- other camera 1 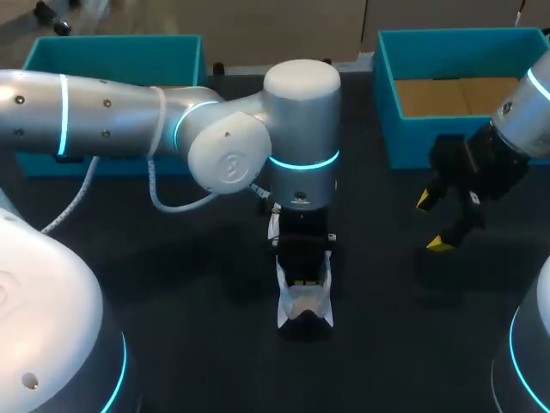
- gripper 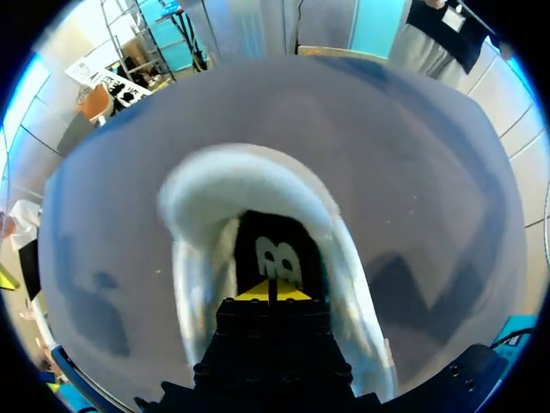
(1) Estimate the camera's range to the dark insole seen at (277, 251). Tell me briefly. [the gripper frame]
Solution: Somewhere near 0.116 meters.
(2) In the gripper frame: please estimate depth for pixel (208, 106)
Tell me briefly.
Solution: 0.204 meters, roughly.
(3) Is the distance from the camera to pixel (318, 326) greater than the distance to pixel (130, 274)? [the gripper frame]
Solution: Nope
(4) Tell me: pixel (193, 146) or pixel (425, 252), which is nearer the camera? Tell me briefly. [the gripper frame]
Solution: Should be pixel (425, 252).
